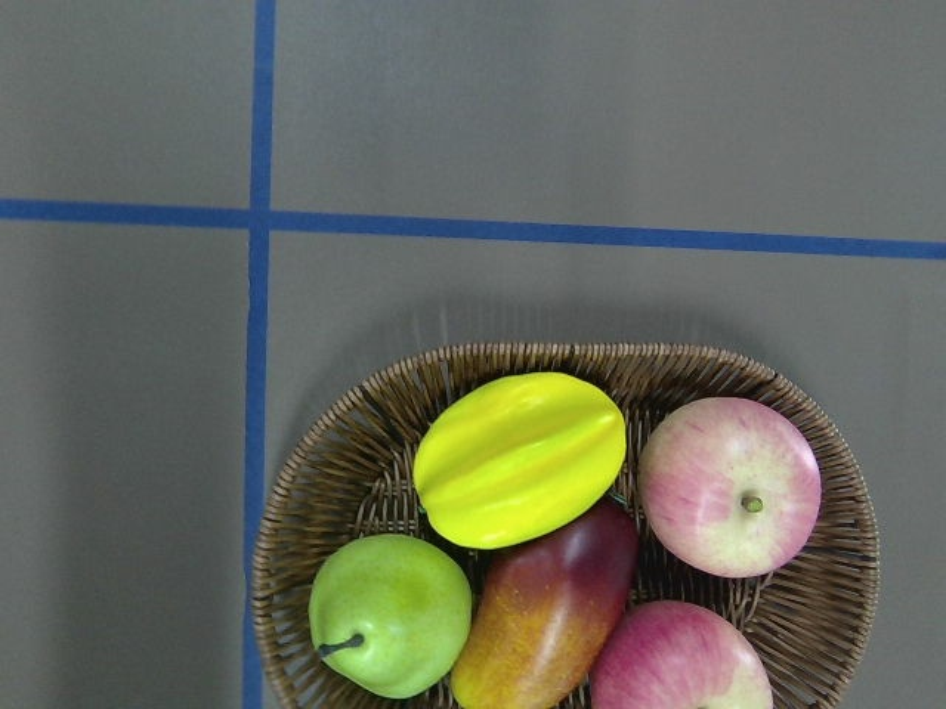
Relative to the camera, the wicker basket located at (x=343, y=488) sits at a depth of 330 millimeters.
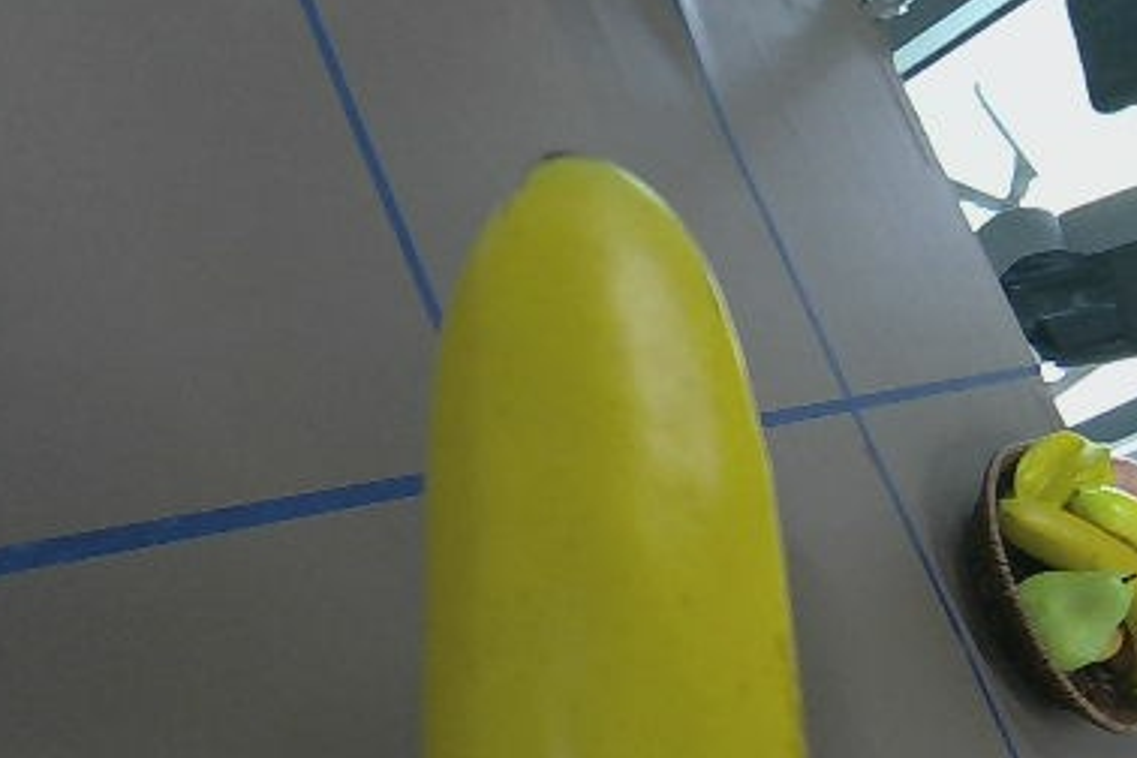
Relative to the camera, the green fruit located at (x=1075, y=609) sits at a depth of 964 millimeters.
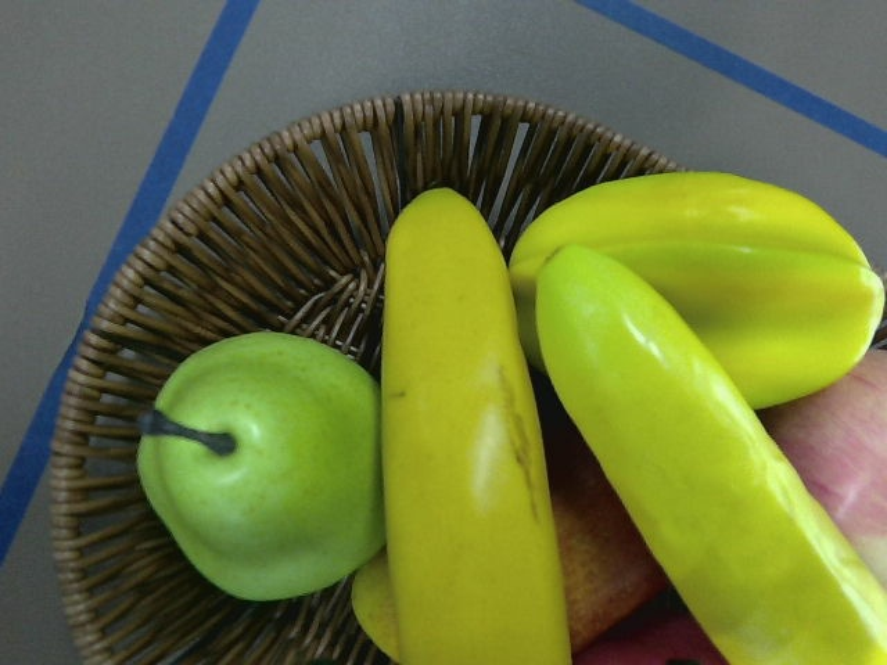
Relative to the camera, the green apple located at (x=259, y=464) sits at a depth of 141 millimeters.
